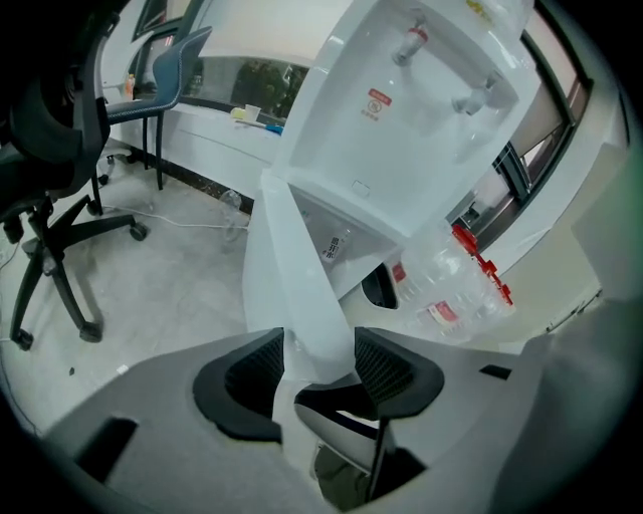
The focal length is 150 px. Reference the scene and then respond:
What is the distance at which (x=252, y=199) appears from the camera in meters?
0.67

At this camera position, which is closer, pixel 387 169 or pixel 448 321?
pixel 387 169

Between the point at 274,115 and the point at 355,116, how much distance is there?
0.80 m

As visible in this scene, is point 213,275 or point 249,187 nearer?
point 213,275

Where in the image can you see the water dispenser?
[402,110]

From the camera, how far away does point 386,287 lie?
1.879ft

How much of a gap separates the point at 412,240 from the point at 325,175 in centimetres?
20.0

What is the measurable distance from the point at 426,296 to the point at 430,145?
52.1 centimetres

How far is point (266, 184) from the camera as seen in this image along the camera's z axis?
20.9 centimetres

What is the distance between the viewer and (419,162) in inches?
7.83

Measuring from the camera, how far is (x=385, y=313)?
1.530 ft

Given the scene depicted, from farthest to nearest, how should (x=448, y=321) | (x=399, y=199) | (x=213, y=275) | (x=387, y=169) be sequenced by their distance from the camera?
(x=448, y=321) > (x=213, y=275) > (x=399, y=199) > (x=387, y=169)

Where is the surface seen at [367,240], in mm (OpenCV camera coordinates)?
(122, -34, 385)

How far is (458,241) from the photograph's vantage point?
1.400 ft

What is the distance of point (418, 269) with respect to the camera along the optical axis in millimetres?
504

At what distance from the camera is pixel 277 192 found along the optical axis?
202mm

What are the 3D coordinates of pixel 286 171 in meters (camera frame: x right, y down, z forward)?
(-0.054, -0.131, 0.221)

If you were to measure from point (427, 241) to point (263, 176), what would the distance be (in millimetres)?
562
